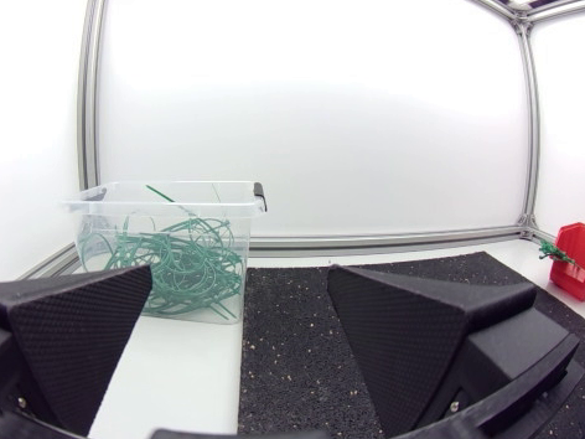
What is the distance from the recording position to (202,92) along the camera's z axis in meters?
0.535

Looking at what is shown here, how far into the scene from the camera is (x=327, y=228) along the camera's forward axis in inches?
26.17

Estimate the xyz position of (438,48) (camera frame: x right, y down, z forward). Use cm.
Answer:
(42.0, -43.6, 58.5)

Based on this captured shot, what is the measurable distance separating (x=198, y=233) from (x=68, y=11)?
57.0cm

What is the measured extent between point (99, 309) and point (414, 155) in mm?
719

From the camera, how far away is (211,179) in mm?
590

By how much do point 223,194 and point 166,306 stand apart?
0.684 feet

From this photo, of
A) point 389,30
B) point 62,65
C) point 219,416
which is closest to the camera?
point 219,416

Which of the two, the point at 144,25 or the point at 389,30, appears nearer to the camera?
the point at 144,25

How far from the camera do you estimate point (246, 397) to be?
9.06 inches

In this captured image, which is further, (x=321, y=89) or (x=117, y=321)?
(x=321, y=89)

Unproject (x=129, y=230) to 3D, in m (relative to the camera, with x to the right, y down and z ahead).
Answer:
(-0.198, 0.016, 0.303)

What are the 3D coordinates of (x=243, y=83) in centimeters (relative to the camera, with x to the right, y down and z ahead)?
(-9.6, -28.9, 54.3)

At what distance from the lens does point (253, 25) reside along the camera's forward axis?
0.506 m

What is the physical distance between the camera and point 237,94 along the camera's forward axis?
549 mm

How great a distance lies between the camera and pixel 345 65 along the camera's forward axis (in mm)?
564

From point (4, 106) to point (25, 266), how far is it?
0.281m

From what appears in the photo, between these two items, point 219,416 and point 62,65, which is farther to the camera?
point 62,65

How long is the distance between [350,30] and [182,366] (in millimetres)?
711

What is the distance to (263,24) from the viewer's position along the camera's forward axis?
1.668ft

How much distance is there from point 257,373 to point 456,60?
85.2 cm

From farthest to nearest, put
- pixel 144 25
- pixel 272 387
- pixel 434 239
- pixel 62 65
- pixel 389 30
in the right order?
pixel 434 239 > pixel 389 30 > pixel 144 25 > pixel 62 65 > pixel 272 387

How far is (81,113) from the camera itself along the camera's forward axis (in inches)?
17.96
